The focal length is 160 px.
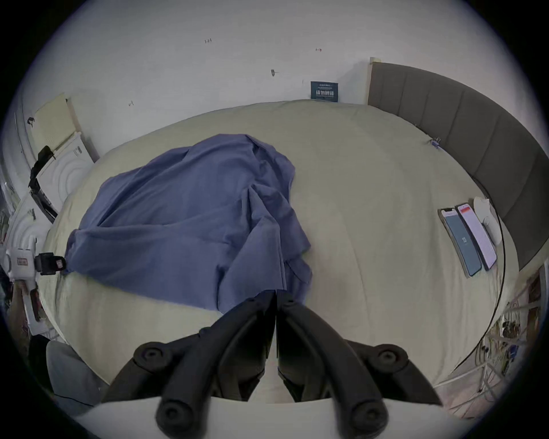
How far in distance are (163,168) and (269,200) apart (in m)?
0.29

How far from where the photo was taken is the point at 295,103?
2.199 feet

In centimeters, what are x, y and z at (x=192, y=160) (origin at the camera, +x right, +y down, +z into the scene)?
(-16.8, -12.2, 29.1)

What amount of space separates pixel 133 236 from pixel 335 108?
2.657 ft

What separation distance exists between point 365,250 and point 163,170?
1.372 feet

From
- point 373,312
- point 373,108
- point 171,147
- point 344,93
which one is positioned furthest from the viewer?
point 344,93

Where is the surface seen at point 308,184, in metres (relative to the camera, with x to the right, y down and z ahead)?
(0.056, -0.057, 0.257)

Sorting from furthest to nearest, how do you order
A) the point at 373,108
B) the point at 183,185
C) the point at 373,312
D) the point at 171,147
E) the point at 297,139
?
1. the point at 373,108
2. the point at 171,147
3. the point at 297,139
4. the point at 183,185
5. the point at 373,312

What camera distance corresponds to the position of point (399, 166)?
27.5 centimetres

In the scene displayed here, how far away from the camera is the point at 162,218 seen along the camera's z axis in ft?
0.76

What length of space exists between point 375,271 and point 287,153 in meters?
0.27

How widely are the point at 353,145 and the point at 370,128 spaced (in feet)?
0.57

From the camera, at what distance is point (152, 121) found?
0.76 m

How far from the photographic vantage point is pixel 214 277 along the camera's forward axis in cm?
16.7

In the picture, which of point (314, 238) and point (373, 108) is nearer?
point (314, 238)

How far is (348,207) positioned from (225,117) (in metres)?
0.64

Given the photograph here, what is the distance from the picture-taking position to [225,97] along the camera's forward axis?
75.6 centimetres

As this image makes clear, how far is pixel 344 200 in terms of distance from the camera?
0.23m

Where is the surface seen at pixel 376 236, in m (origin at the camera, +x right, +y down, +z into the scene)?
(0.136, 0.022, 0.189)

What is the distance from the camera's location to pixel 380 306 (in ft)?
0.45

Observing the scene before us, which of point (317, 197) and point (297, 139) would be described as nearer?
point (317, 197)

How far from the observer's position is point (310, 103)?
2.161 feet

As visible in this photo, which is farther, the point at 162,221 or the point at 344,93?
the point at 344,93
